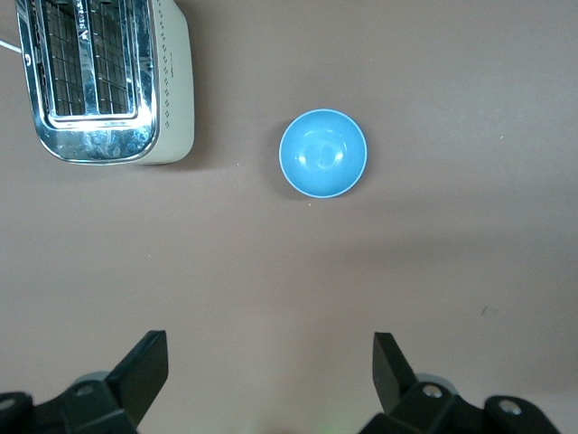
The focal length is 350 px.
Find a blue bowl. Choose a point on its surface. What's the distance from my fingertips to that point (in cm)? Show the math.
Where the fingertips would meet: pixel (269, 353), depth ≈ 16.4 cm
Blue bowl: pixel (323, 146), depth ≈ 57.1 cm
Forward = object depth - fingertip depth = 57.1 - 16.4 = 40.7 cm
Right of the fingertips ≈ 6.2 cm
Down from the fingertips ≈ -18.3 cm
Total distance = √(forward² + right² + down²) = √(40.7² + 6.2² + (-18.3)²) = 45.1 cm
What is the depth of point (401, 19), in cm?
55.6
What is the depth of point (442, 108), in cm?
57.7
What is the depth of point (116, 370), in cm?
11.8
